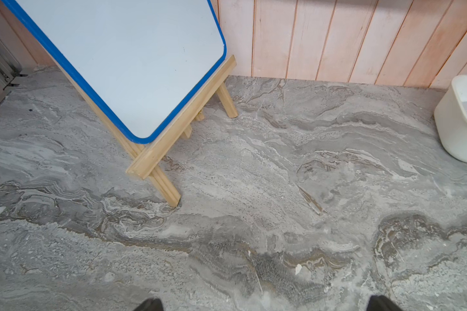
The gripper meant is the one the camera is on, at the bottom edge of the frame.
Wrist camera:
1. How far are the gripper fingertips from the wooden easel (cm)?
19 cm
